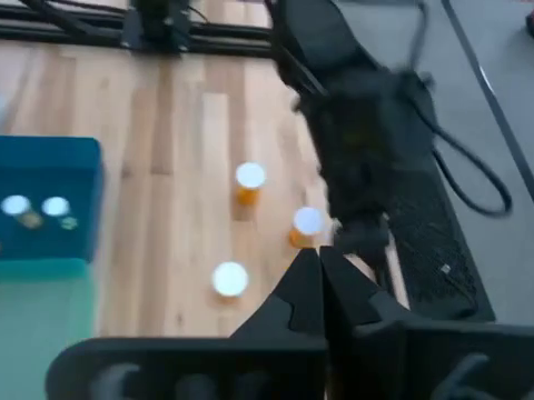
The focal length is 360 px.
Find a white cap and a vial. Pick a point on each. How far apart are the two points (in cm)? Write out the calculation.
White cap: at (230, 278), depth: about 47.3 cm
Vial: at (16, 205), depth: about 47.1 cm
Gap in the image plane: about 29.8 cm
Depth gap = 47.3 - 47.1 = 0.2 cm
Distance = sqrt(gap in the image plane^2 + depth gap^2) = sqrt(29.8^2 + 0.2^2) = 29.8 cm
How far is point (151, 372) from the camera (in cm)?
3.7
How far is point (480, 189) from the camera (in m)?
1.831
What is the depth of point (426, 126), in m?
0.328
